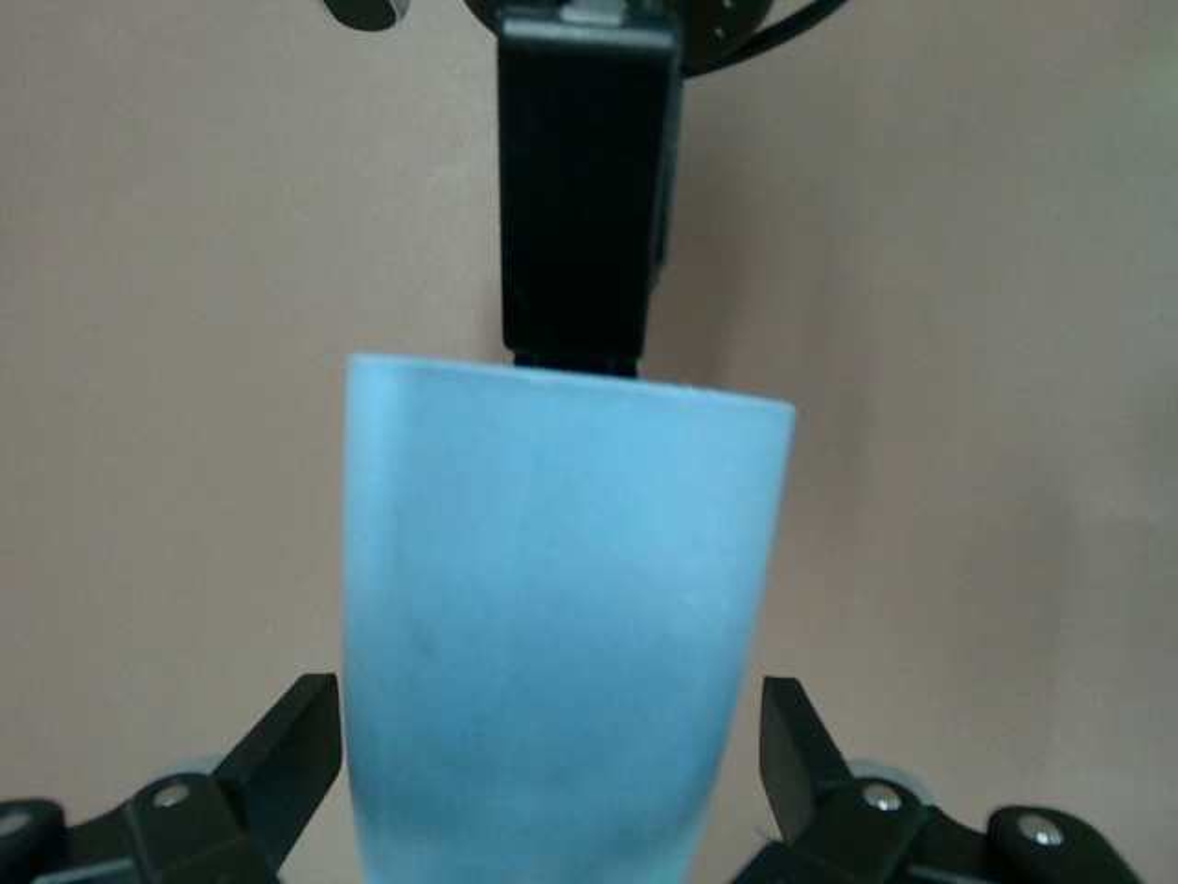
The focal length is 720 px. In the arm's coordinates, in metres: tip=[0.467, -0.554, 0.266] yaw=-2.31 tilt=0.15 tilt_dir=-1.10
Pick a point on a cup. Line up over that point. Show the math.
Cup: at (558, 533)
Going straight down, the gripper lands at: (550, 719)
Error right in the image ≈ 0.003 m
Error up in the image ≈ 0.046 m
Image right, in the arm's axes = (cos(yaw), sin(yaw)) = (cos(-2.31), sin(-2.31)) = (-0.674, -0.739)
Image up, in the arm's axes = (-sin(yaw), cos(yaw)) = (0.739, -0.674)
Move = error right · image right + error up · image up = 0.003 · (-0.674, -0.739) + 0.046 · (0.739, -0.674) = (0.032, -0.033) m
New position = tip + move = (0.467, -0.554) + (0.032, -0.033) = (0.499, -0.587) m
Length of the move = √(0.032² + (-0.033)²) = 0.046 m
Already lined up (within 0.02 m)? 0.046 ≥ 0.02, so no
